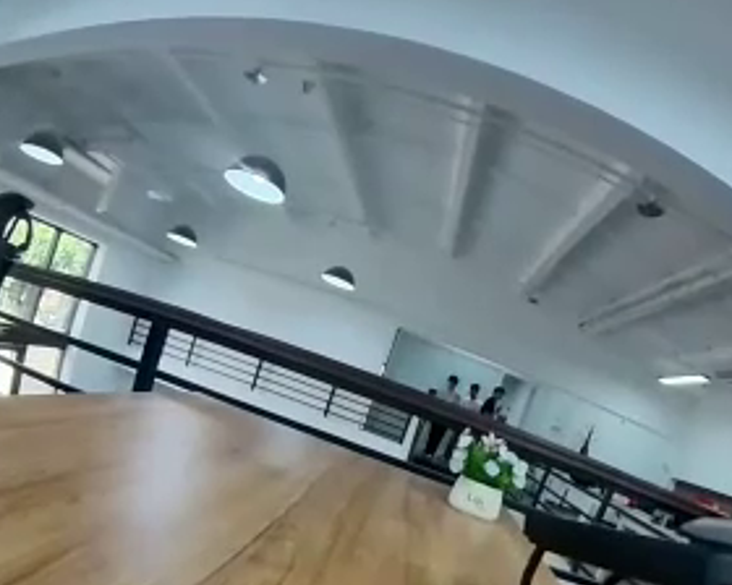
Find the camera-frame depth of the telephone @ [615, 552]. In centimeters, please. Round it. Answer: around 22cm
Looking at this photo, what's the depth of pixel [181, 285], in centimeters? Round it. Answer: around 610cm
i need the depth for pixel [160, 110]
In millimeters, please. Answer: around 4520mm
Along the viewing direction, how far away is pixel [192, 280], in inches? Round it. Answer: around 241in
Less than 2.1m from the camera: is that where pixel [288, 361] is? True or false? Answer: true
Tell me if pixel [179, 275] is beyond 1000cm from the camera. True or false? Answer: false
